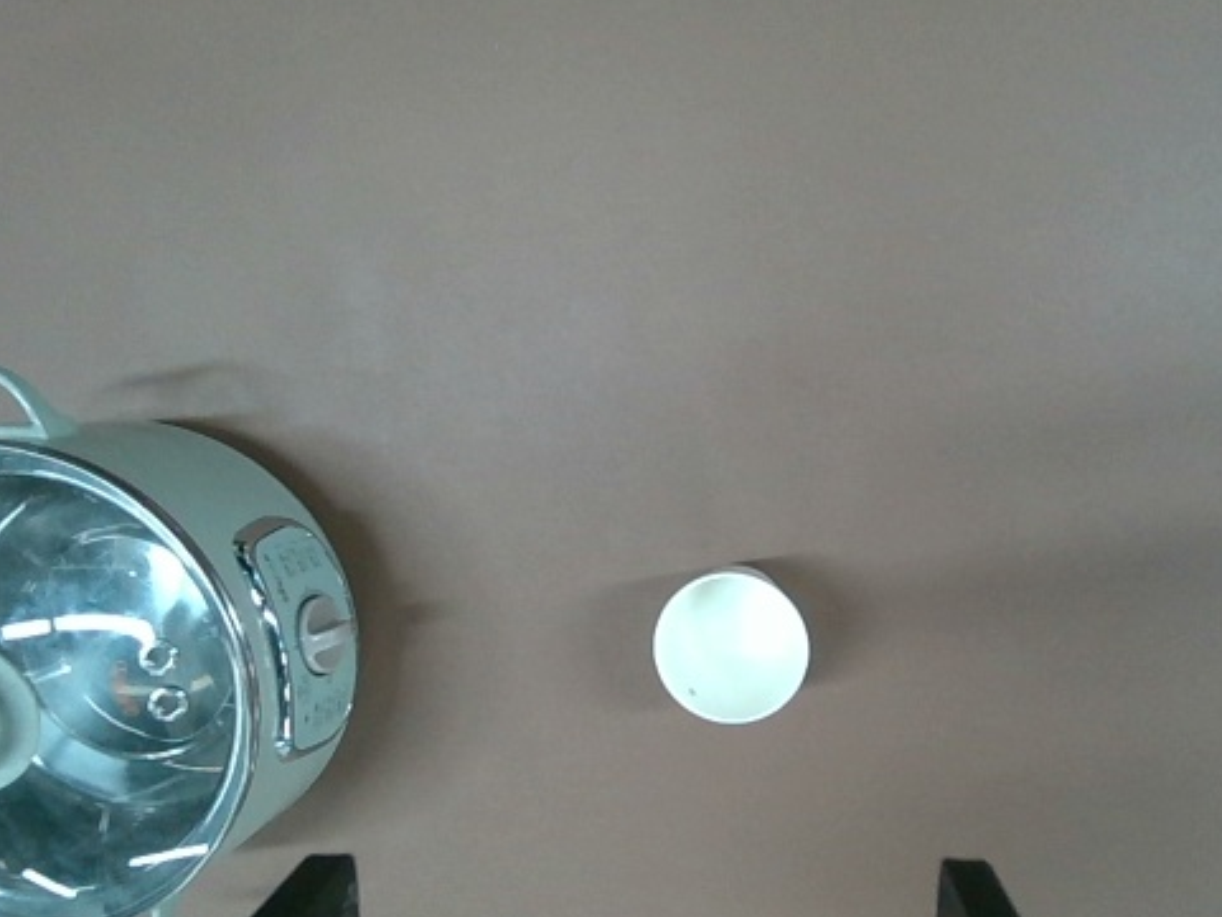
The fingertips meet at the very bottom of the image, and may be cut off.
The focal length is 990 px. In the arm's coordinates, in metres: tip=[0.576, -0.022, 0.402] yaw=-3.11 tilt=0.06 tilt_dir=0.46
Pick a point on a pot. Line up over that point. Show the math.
Pot: at (123, 615)
Spot straight below the gripper: (725, 582)
Gap right in the image ≈ -0.309 m
Gap up in the image ≈ -0.008 m
Image right, in the arm's axes = (cos(yaw), sin(yaw)) = (cos(-3.11), sin(-3.11)) = (-1.000, -0.032)
Image up, in the arm's axes = (-sin(yaw), cos(yaw)) = (0.032, -1.000)
Move = gap right · image right + gap up · image up = -0.309 · (-1.000, -0.032) + (-0.008) · (0.032, -1.000) = (0.309, 0.018) m
Goal = tip + move = (0.576, -0.022) + (0.309, 0.018) = (0.885, -0.004) m
Distance to move = √(0.309² + 0.018²) = 0.310 m
Lined up before moving (within 0.02 m)? 0.310 ≥ 0.02, so no
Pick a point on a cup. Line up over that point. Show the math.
Cup: at (732, 636)
Spot straight below the gripper: (725, 582)
Gap right in the image ≈ 0.004 m
Gap up in the image ≈ -0.030 m
Image right, in the arm's axes = (cos(yaw), sin(yaw)) = (cos(-3.11), sin(-3.11)) = (-1.000, -0.032)
Image up, in the arm's axes = (-sin(yaw), cos(yaw)) = (0.032, -1.000)
Move = gap right · image right + gap up · image up = 0.004 · (-1.000, -0.032) + (-0.030) · (0.032, -1.000) = (-0.005, 0.030) m
Goal = tip + move = (0.576, -0.022) + (-0.005, 0.030) = (0.571, 0.008) m
Distance to move = √((-0.005)² + 0.030²) = 0.030 m
Lined up before moving (within 0.02 m)? 0.030 ≥ 0.02, so no
